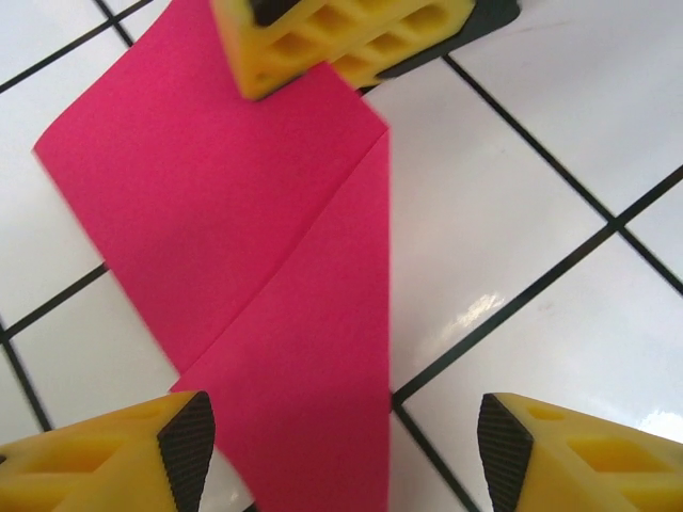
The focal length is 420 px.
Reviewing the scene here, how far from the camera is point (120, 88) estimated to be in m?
0.15

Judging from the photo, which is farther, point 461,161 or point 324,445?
point 461,161

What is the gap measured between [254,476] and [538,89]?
174 millimetres

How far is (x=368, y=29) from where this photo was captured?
92mm

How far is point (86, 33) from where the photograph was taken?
18.6 cm

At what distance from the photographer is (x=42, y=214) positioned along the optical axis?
16.3 cm

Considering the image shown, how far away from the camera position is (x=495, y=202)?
0.15 meters

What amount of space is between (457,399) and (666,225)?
9.6 centimetres

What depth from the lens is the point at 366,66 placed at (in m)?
0.11

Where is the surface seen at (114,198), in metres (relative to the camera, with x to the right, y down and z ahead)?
(-0.081, -0.022, 0.152)

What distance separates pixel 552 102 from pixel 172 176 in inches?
5.68

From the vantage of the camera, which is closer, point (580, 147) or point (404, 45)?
point (404, 45)

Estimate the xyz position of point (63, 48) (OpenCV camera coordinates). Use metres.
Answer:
(-0.122, -0.093, 0.185)

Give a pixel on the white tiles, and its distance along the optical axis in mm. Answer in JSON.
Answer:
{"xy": [534, 212], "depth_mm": 151}

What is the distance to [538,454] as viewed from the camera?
0.07m

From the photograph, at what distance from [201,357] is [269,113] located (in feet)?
0.27

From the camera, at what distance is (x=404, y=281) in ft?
0.48
